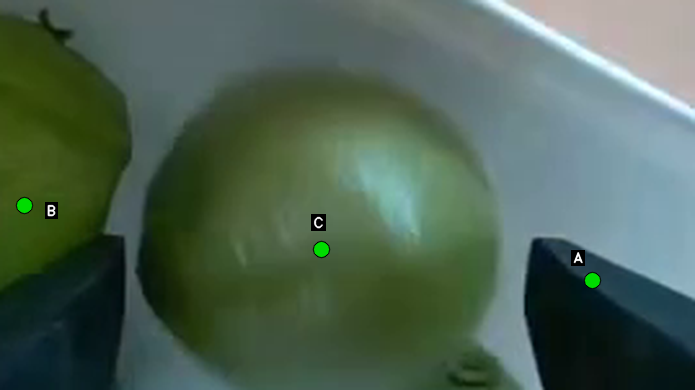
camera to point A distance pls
about 3.6 inches
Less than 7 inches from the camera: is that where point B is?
yes
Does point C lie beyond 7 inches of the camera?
no
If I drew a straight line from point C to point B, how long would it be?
about 1.4 inches
